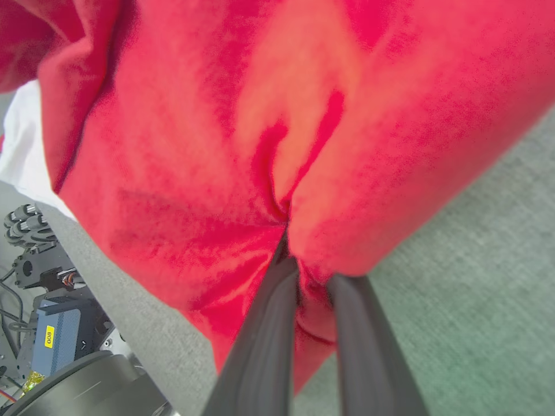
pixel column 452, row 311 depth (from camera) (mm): 84
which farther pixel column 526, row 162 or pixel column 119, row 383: pixel column 119, row 383
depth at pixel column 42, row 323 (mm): 453
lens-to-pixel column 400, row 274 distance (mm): 91
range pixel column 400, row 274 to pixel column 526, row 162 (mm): 52
